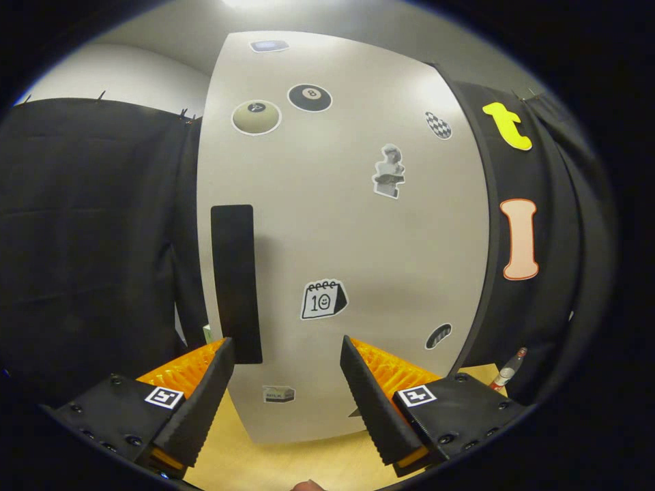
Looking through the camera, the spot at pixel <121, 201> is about sixty-two centimetres away.
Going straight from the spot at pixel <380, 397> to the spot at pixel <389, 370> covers three centimetres.
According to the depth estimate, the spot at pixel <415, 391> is seven centimetres from the camera.
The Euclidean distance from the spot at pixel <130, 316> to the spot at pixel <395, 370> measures one hundred centimetres.
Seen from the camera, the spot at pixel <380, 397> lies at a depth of eight centimetres.
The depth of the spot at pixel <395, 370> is ten centimetres.
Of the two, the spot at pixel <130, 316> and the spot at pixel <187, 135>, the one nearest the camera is the spot at pixel <130, 316>.
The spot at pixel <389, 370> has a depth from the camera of ten centimetres.
